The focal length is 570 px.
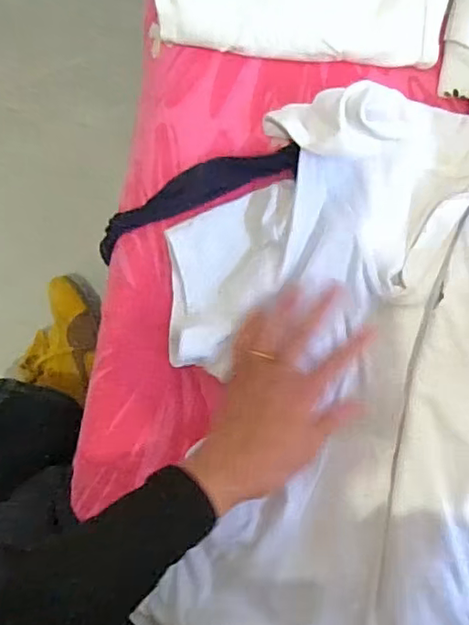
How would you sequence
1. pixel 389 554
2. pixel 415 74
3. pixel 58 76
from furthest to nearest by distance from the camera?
pixel 58 76 > pixel 415 74 > pixel 389 554

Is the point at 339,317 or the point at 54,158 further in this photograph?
the point at 54,158

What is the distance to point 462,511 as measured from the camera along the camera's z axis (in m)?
0.44

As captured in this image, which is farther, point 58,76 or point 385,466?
point 58,76

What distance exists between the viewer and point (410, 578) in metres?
0.44

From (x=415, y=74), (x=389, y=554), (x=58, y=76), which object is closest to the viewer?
(x=389, y=554)

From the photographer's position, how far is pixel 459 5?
0.47 metres

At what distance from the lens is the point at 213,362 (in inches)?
17.99

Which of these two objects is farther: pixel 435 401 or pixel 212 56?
pixel 212 56

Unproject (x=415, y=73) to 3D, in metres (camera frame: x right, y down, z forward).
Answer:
(0.159, -0.208, 0.488)

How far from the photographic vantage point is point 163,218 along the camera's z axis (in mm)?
502

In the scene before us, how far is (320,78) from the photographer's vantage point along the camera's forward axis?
0.49m

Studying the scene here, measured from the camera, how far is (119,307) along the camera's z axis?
0.51 metres

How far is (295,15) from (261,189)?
0.485 ft

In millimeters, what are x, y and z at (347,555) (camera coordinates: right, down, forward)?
(92, 198, 446)

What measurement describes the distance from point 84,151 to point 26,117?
0.10 meters

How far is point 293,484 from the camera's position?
454mm

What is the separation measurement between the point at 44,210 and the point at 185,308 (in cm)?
67.5

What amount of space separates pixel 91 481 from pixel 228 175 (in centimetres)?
28.6

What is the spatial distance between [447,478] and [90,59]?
0.93 m

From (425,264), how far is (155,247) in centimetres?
23.0

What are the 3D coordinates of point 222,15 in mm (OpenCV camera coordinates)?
(-8, -244, 481)

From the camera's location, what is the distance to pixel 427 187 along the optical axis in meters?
0.48
